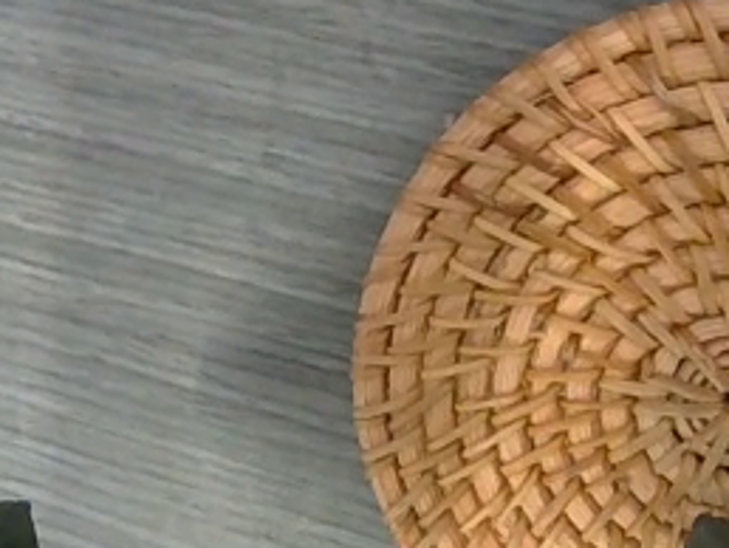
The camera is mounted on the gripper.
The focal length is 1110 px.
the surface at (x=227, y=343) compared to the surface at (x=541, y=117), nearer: surface at (x=541, y=117)
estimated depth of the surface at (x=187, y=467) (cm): 17.7
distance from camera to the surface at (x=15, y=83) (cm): 17.2
